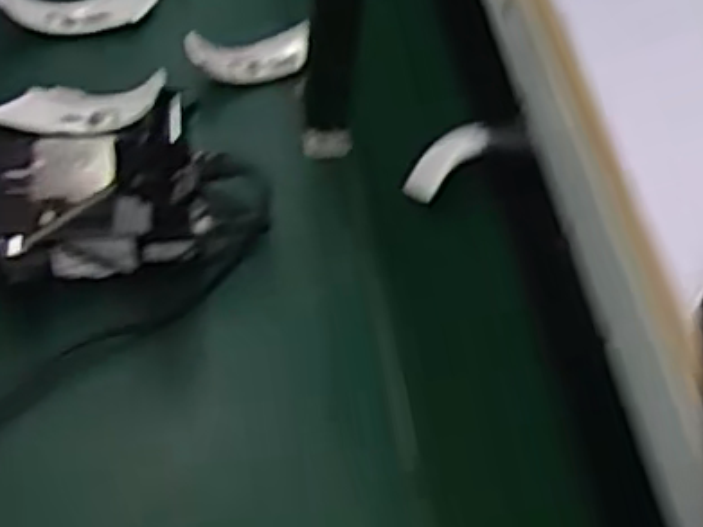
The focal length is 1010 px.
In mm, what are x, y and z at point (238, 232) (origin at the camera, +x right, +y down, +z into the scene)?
(-98, -27, 868)

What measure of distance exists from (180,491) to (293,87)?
428 millimetres

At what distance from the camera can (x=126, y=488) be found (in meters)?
0.819

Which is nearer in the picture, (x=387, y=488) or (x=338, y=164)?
(x=387, y=488)

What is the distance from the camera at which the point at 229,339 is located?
32.98 inches

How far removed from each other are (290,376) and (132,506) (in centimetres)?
16.1

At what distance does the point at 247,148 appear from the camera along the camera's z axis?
101.8 centimetres

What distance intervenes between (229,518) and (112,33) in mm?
526

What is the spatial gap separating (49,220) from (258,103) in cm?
30.8

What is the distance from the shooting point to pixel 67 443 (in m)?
0.810

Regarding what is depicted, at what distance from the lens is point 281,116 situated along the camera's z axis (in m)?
1.033

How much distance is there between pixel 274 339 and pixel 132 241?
142 millimetres

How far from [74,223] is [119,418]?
0.524ft

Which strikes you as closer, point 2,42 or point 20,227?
point 20,227

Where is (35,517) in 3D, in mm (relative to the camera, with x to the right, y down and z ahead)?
(-248, 197, 804)

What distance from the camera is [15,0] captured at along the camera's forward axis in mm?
1018

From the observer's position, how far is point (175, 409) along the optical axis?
2.714ft

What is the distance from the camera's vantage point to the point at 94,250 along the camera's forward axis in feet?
2.720

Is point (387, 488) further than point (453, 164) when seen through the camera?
No

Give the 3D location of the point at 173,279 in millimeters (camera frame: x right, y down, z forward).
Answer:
(-153, 13, 866)

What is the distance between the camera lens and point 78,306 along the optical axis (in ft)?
2.722
